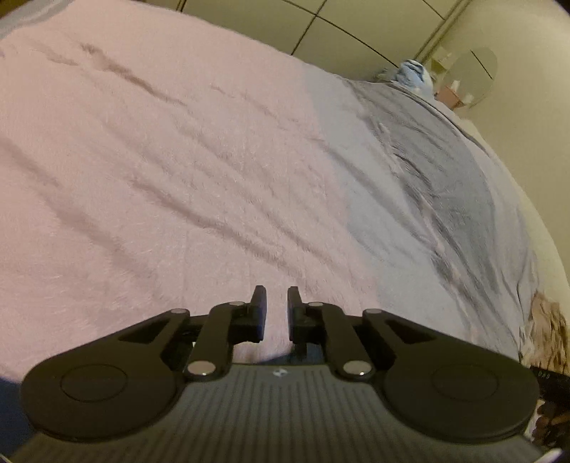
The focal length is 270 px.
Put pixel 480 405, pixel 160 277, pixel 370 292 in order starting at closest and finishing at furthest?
1. pixel 480 405
2. pixel 160 277
3. pixel 370 292

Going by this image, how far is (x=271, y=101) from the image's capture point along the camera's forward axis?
0.481 metres

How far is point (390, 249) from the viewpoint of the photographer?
391 mm

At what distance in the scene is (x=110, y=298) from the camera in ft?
0.567

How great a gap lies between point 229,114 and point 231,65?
9.05 inches

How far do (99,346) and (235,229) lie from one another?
21.6 cm

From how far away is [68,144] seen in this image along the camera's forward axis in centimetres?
22.2

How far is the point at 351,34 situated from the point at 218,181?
1.736 meters

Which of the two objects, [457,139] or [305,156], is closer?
[305,156]

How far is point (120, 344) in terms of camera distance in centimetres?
6.4

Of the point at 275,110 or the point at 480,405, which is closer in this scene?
the point at 480,405

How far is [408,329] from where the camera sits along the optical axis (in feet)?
0.263

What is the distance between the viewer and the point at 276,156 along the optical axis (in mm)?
379

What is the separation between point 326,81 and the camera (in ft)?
2.454

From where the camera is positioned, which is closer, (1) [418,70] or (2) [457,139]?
(2) [457,139]

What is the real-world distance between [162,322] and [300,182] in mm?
312

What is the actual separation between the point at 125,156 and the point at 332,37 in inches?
67.90

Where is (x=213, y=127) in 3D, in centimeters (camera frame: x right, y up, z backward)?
(-9.8, 15.3, -34.9)

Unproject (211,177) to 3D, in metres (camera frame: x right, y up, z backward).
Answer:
(-0.083, 0.068, -0.297)

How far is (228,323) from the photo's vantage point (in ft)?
0.286

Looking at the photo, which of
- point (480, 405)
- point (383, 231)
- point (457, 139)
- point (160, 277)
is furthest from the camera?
point (457, 139)

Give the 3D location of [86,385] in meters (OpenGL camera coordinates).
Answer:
(-0.049, -0.037, -0.045)

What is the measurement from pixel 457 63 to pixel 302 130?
4.989 feet
